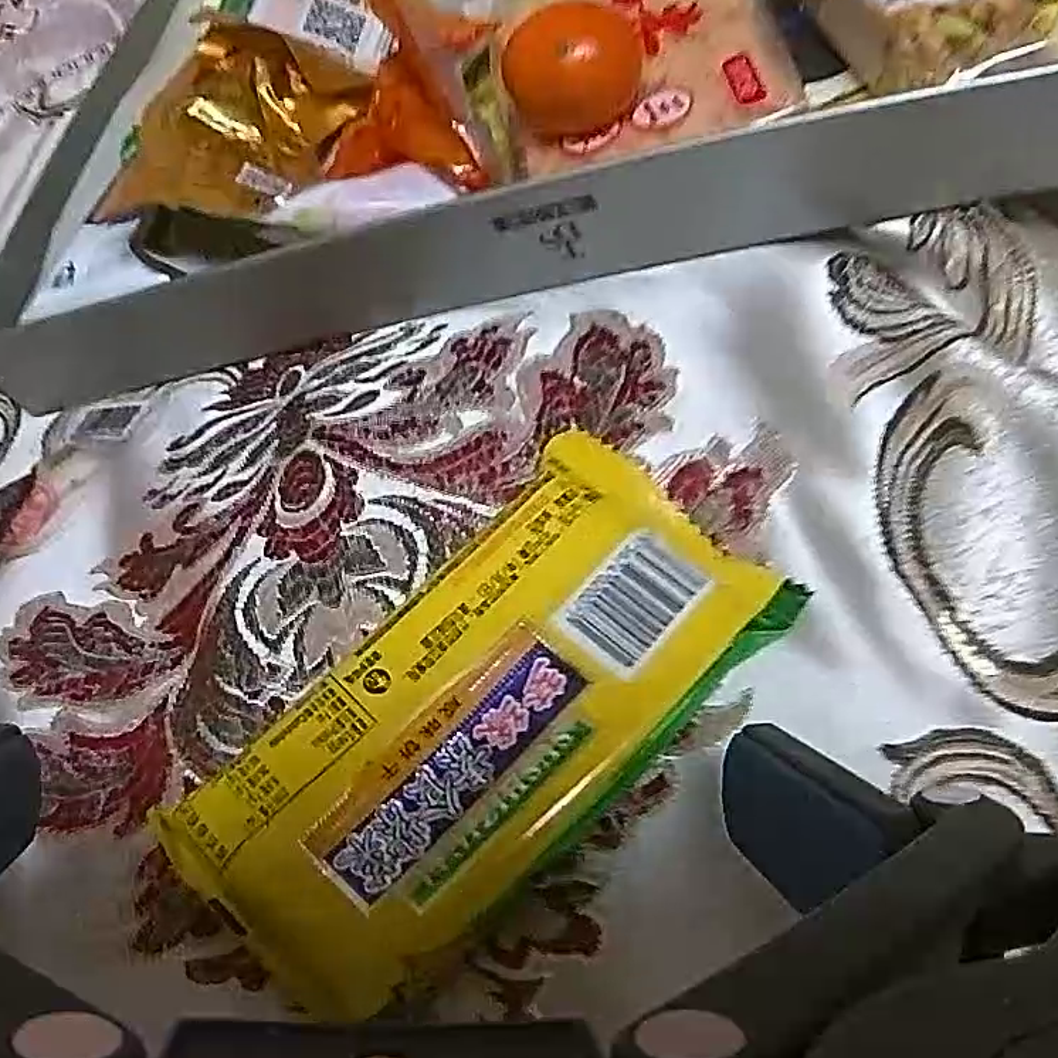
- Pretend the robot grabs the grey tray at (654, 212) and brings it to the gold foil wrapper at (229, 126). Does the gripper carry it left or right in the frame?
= left
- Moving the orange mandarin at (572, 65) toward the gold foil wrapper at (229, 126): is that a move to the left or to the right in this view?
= left
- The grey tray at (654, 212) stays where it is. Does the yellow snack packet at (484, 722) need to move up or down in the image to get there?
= up
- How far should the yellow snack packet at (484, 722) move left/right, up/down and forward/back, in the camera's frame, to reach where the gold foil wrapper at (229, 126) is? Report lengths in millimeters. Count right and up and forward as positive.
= -59, 137, 107
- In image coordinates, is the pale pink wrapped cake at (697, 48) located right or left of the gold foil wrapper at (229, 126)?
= right
